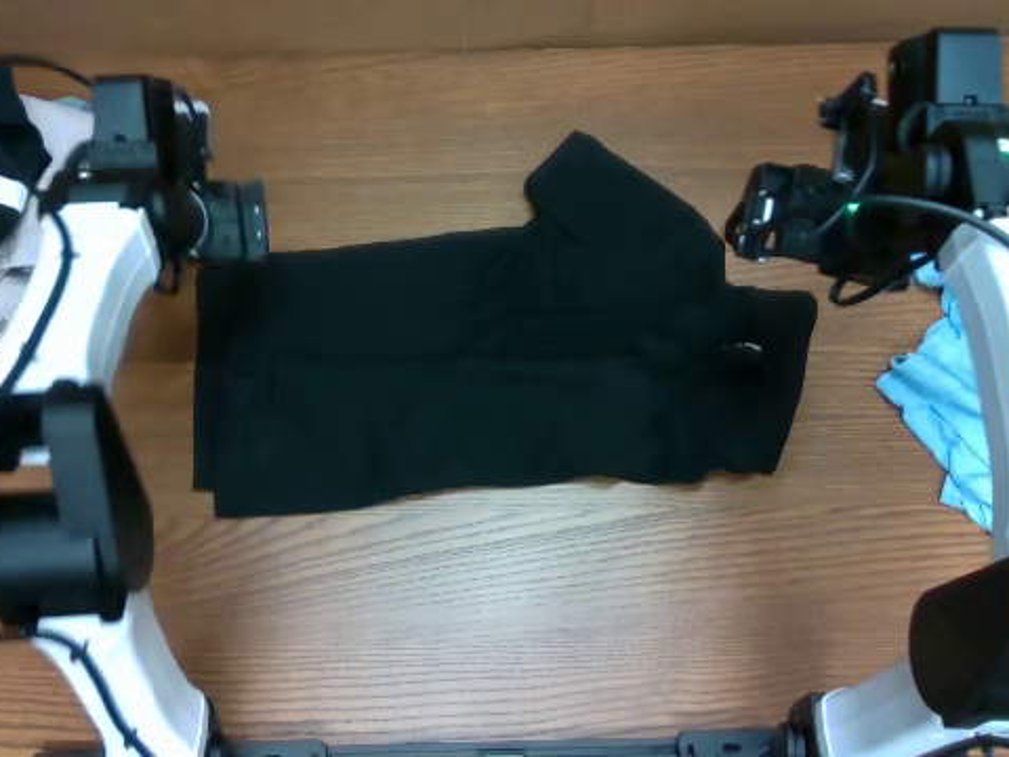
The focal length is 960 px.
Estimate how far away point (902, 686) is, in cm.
57.0
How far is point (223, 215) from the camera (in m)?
0.809
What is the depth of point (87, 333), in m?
0.524
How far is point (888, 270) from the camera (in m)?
0.684
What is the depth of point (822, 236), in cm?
66.6
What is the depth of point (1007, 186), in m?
0.490
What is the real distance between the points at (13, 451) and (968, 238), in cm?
51.1
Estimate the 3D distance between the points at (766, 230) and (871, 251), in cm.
7.6
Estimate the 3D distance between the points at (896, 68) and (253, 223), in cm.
51.0
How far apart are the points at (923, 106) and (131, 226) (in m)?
0.489
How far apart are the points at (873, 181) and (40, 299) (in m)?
0.518
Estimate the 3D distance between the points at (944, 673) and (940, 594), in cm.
3.9
